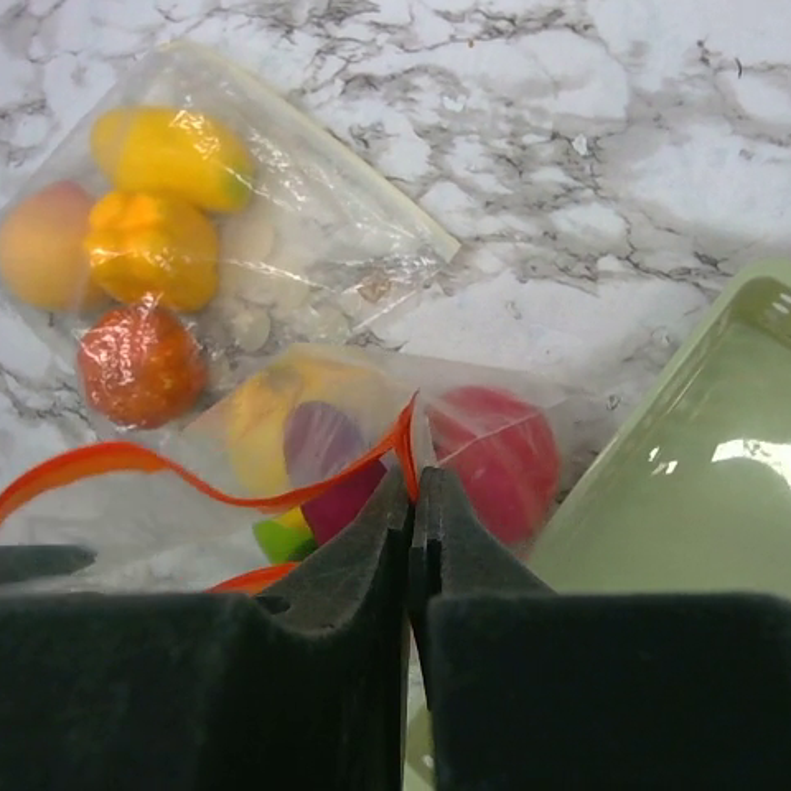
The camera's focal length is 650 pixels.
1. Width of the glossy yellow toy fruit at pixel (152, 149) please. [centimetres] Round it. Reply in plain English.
It's about 5 centimetres across.
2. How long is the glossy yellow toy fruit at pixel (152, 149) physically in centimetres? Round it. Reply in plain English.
Roughly 11 centimetres.
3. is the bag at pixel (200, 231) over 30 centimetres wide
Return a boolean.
false
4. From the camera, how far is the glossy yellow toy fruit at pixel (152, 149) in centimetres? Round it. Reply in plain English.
40 centimetres.
